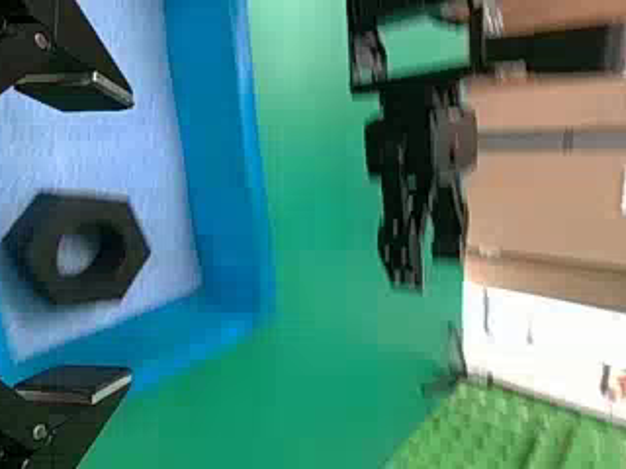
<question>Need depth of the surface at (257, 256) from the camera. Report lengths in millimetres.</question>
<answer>Roughly 405 millimetres.</answer>
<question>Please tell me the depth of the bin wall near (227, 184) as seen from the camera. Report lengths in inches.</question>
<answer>It's 15.9 inches away.</answer>
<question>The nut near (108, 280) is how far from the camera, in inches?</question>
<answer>The nut near (108, 280) sits about 14.2 inches away.</answer>
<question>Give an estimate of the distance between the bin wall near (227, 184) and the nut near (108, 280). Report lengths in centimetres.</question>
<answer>It's about 13.4 centimetres.</answer>
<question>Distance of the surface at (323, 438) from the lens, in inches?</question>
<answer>About 26.9 inches.</answer>
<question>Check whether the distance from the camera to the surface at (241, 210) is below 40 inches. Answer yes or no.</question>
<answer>yes</answer>
